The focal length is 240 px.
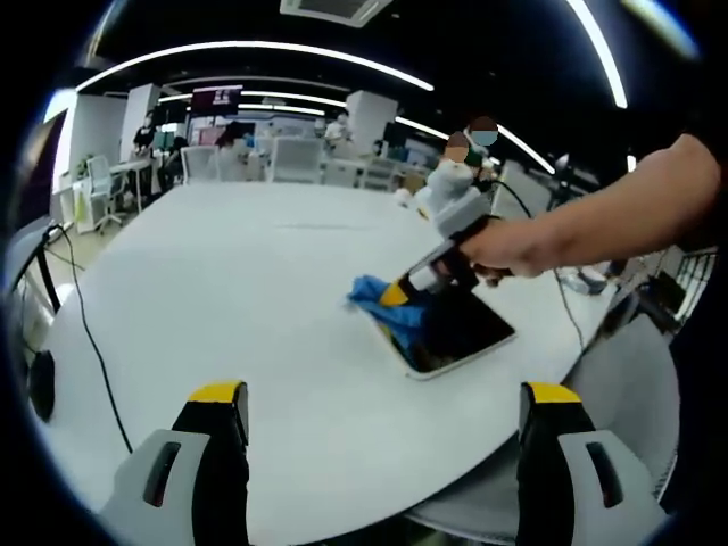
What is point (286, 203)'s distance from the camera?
729 mm

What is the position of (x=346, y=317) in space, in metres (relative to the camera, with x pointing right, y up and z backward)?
(-0.041, -0.052, -0.314)

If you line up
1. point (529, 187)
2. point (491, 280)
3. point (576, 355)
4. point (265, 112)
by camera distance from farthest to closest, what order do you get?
point (265, 112)
point (529, 187)
point (576, 355)
point (491, 280)

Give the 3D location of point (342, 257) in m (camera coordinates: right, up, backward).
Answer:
(-0.067, 0.041, -0.466)

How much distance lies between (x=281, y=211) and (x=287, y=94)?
6.348 m

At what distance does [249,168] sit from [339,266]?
2.464 meters

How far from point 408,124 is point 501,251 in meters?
6.387

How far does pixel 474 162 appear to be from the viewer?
1505 millimetres

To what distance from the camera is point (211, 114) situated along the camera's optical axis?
1.711m

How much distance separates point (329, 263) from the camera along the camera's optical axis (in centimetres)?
43.5

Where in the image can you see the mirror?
(453, 332)

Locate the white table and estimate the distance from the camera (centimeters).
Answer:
[228,296], 28.8 centimeters

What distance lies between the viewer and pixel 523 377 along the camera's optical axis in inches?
10.80

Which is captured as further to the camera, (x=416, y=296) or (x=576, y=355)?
(x=576, y=355)

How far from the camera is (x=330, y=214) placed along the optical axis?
2.289 feet

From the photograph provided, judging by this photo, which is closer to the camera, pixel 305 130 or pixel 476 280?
pixel 476 280

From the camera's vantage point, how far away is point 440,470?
15.6cm

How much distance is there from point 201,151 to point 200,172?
19.9cm

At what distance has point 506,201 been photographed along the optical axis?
47.72 inches
